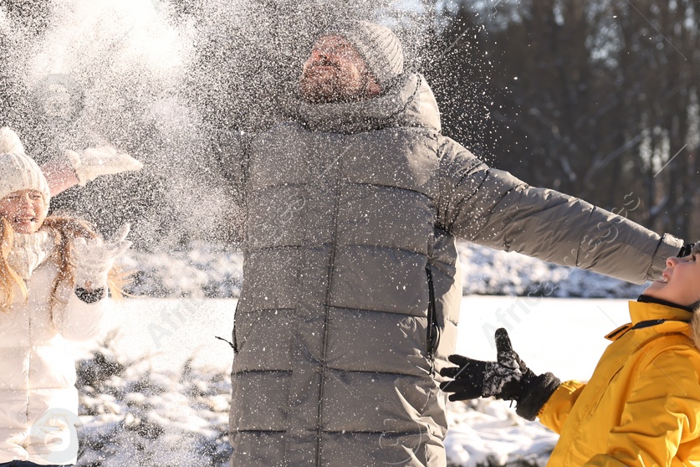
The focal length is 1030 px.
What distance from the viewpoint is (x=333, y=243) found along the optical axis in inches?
94.7

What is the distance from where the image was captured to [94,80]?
7072 millimetres

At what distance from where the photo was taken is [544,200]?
8.22 ft

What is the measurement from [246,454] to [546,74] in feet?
73.3

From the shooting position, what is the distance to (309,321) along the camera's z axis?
239 cm

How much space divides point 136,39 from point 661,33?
19342 mm

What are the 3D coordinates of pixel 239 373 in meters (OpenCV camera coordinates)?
(-0.27, 0.34, 2.46)

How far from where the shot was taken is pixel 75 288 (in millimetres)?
2900

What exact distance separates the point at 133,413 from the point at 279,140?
413 cm

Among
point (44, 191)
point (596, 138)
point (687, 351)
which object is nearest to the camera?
point (687, 351)

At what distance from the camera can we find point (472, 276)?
14437 mm

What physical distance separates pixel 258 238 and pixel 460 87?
8137 millimetres

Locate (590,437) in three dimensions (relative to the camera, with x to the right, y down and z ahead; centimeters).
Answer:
(51, 44, 227)

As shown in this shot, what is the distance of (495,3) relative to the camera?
21156 millimetres

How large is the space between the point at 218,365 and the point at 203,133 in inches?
96.5

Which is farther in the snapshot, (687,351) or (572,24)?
(572,24)

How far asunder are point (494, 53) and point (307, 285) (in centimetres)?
2065

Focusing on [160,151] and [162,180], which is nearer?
[160,151]

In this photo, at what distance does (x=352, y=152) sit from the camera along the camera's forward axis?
2440 millimetres

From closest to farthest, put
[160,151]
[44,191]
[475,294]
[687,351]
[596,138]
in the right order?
1. [687,351]
2. [44,191]
3. [160,151]
4. [475,294]
5. [596,138]

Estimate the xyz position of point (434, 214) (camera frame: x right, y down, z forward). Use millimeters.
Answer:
(196, -44, 2461)

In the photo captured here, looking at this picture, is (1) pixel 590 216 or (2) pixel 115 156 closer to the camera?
(1) pixel 590 216

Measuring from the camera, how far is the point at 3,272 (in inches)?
111
